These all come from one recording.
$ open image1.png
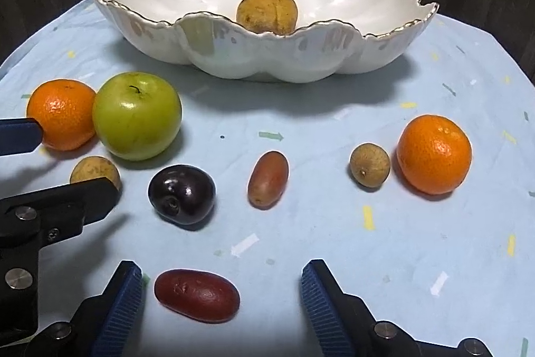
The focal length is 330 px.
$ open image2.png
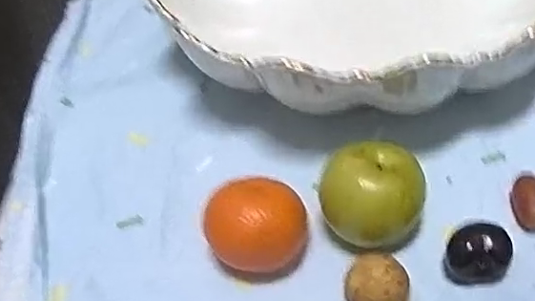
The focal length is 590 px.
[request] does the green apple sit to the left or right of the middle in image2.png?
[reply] right
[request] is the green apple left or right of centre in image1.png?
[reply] left
